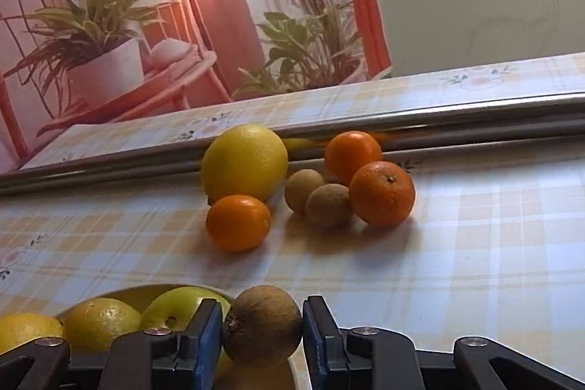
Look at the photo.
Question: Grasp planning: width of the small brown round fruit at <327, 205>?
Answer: ~27 mm.

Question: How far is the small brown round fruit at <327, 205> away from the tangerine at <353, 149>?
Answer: ~47 mm.

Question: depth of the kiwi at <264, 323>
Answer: ~127 mm.

